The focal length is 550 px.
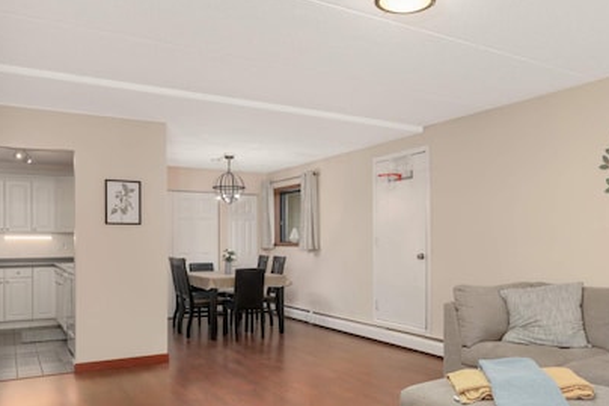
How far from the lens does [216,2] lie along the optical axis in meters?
2.78

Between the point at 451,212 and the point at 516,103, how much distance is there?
3.98ft

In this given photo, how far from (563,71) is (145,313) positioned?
416cm

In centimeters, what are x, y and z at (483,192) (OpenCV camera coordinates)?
(165, -10, 492)

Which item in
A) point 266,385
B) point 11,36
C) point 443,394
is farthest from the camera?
point 266,385

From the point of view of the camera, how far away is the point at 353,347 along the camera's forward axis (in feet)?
19.4

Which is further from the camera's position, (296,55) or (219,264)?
(219,264)

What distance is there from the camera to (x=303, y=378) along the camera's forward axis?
4631 millimetres

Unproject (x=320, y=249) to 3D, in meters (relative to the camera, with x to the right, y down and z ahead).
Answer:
(0.23, 0.66, 7.63)

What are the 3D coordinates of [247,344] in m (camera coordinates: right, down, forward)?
(-0.63, 1.60, 6.12)

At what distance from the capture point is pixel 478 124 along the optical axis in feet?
16.4

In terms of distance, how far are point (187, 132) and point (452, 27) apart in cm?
356

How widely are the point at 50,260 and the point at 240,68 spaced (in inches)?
214

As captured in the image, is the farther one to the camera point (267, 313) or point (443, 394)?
point (267, 313)

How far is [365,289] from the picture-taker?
6.62 meters

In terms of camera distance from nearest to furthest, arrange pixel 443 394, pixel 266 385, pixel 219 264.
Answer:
pixel 443 394 → pixel 266 385 → pixel 219 264

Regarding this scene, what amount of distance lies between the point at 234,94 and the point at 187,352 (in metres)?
2.85

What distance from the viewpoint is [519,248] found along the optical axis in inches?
178

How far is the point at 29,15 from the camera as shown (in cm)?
299

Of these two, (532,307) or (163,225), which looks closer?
(532,307)

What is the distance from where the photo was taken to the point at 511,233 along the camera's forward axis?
460cm

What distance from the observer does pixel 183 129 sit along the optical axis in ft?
19.0

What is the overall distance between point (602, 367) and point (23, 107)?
4901mm
